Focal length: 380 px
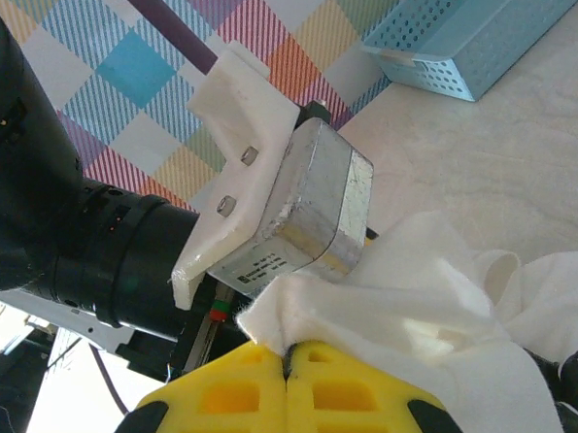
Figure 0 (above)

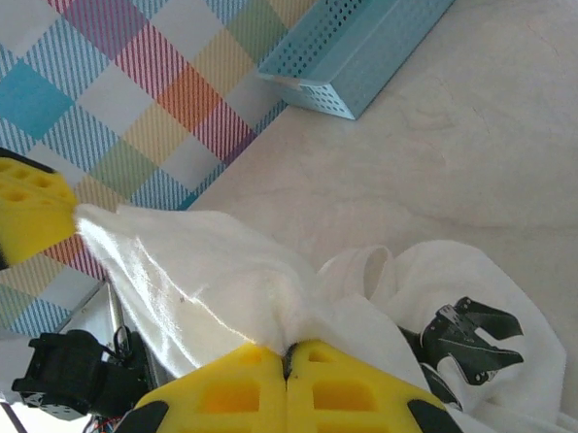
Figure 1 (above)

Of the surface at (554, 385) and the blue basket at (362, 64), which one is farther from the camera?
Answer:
That would be the blue basket at (362, 64).
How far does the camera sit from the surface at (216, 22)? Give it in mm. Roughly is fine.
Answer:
Roughly 636 millimeters.
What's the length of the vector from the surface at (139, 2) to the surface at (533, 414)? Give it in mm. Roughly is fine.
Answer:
It comes to 680 millimeters.
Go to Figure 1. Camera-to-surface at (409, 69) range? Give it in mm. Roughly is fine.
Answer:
It's about 552 millimeters away.
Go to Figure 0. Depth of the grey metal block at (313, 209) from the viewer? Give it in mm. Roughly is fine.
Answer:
Close to 91 millimeters.
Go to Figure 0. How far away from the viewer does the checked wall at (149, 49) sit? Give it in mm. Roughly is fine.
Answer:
576 millimeters or so.
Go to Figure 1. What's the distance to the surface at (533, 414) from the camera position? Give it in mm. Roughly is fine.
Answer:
I'd say 248 millimeters.
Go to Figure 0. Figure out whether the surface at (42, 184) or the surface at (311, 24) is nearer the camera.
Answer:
The surface at (42, 184) is the nearer one.
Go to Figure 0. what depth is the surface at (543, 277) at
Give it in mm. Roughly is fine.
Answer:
Maybe 313 millimeters.
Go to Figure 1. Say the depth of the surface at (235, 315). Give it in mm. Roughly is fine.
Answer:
The surface at (235, 315) sits about 93 millimeters away.
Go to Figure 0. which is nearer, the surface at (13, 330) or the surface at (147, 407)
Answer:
The surface at (147, 407).
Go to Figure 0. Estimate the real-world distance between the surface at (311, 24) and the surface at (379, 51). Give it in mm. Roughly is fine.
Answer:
Estimated: 135 millimeters.
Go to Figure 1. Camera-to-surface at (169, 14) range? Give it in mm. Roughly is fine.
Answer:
The depth is 598 millimeters.
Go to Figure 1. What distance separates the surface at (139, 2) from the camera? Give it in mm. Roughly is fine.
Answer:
It's 573 millimeters away.
